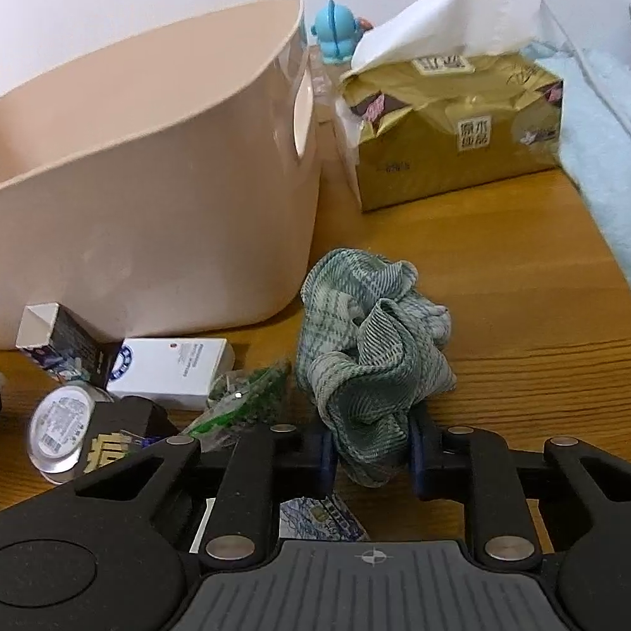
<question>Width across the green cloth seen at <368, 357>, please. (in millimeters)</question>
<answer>45 mm</answer>
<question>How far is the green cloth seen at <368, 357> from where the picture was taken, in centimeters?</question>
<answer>11.7 cm</answer>
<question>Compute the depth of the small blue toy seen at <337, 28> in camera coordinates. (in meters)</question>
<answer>0.422 m</answer>
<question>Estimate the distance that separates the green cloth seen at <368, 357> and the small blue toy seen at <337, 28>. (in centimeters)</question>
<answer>42.2 cm</answer>
